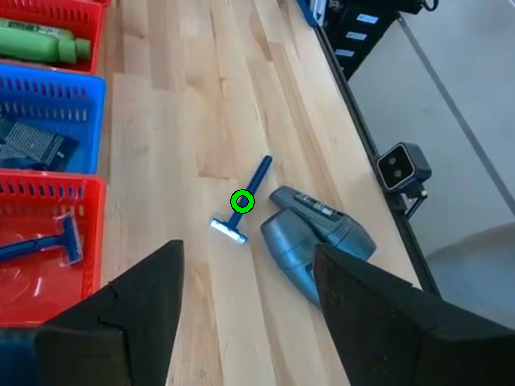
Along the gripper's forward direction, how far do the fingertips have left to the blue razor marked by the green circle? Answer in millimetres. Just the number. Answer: 234
